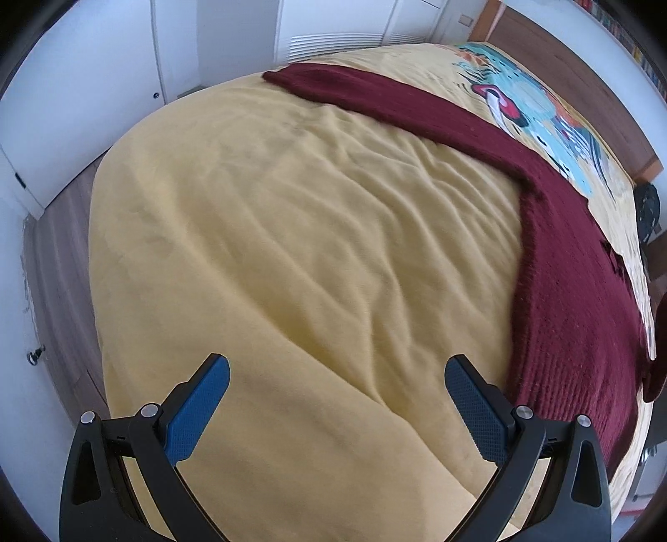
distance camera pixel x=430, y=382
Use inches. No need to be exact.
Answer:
7 inches.
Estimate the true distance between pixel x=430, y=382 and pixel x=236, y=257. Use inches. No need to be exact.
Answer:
7 inches.
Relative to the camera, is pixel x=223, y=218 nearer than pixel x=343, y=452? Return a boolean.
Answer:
False
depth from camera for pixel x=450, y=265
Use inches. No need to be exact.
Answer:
8 inches.
